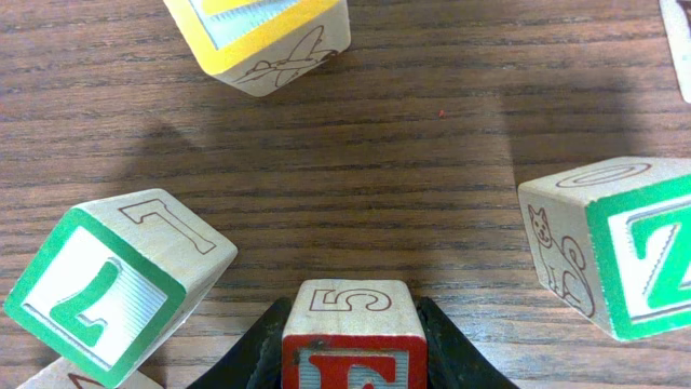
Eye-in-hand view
The range from the camera to the spot at pixel (81, 183) is 9.9cm.
From the lens, the spot at pixel (313, 121) is about 9.5cm away.
Relative to the camera, the spot at pixel (255, 91) sits at a depth of 8.6cm.
